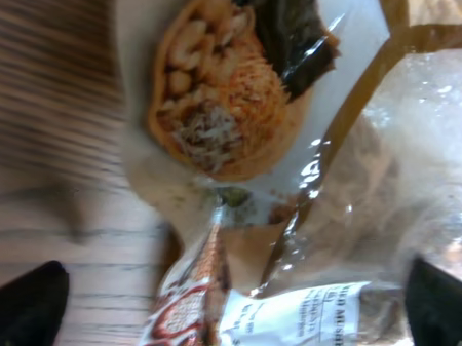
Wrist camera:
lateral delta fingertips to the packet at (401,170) right 4.9 centimeters
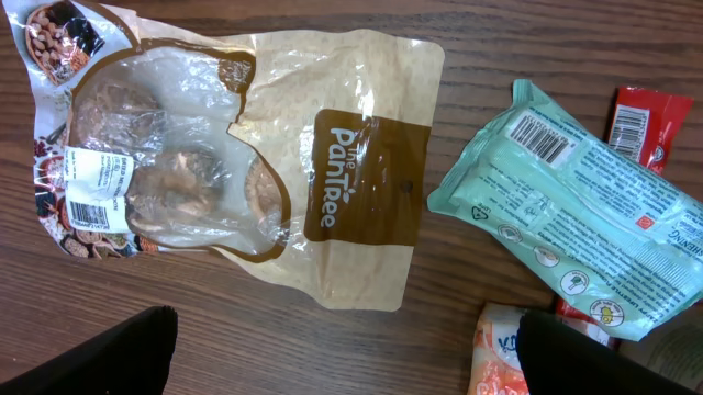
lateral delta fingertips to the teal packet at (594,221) right 11.5 centimeters
